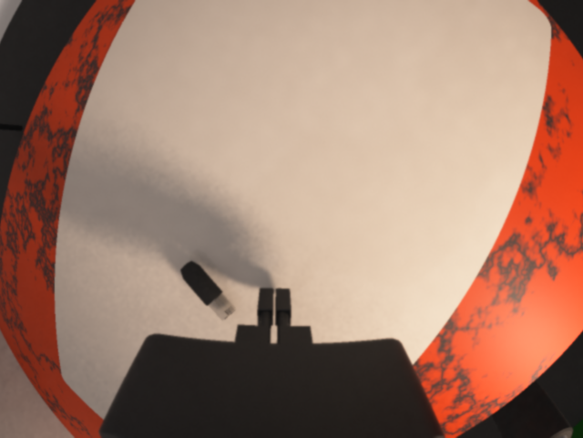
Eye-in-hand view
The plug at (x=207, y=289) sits 16.7 centimetres from the camera.
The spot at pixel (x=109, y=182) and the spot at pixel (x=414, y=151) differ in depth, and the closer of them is the spot at pixel (x=414, y=151).
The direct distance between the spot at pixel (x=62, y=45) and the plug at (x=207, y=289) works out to 224.6 centimetres.
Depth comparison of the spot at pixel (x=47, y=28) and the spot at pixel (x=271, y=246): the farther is the spot at pixel (x=47, y=28).
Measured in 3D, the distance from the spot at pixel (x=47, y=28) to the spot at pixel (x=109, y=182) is 263.3 centimetres.
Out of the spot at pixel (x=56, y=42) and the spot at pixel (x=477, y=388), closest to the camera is the spot at pixel (x=477, y=388).
